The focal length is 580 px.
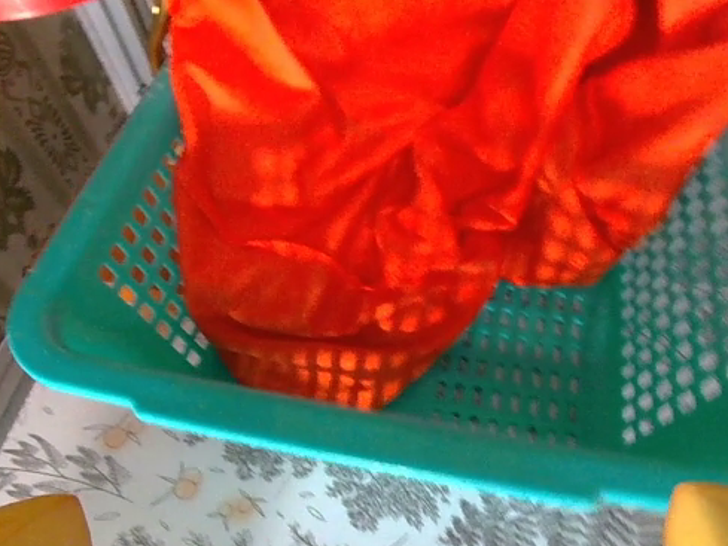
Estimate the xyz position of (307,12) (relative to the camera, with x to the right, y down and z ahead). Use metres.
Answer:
(-0.028, -0.130, 0.297)

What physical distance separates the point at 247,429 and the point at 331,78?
199mm

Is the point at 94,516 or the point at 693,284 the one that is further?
the point at 94,516

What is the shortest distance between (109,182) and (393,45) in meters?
0.172

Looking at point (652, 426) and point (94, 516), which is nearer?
point (652, 426)

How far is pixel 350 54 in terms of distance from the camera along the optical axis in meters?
0.312

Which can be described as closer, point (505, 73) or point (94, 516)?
point (94, 516)

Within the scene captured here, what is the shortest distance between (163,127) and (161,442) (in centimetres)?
15.0

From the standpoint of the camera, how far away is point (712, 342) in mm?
203

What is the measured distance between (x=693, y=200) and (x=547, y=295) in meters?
0.086

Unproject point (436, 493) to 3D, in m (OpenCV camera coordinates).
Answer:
(0.033, 0.099, 0.255)

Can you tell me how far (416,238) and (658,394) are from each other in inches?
4.76

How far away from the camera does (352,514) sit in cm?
25.3

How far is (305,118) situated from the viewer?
11.23 inches

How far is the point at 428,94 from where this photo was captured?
33.1 centimetres

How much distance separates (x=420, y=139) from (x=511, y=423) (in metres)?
0.153

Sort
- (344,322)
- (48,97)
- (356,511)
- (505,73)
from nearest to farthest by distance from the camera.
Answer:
(356,511) → (344,322) → (505,73) → (48,97)

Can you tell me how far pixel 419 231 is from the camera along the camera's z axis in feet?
0.883

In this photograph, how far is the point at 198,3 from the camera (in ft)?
0.931

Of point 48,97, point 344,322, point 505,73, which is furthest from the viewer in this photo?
point 48,97

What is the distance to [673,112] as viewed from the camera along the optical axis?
0.244 meters

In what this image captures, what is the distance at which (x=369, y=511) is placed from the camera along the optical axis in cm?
25.3

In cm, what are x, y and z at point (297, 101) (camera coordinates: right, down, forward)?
(-3.2, -8.2, 28.2)
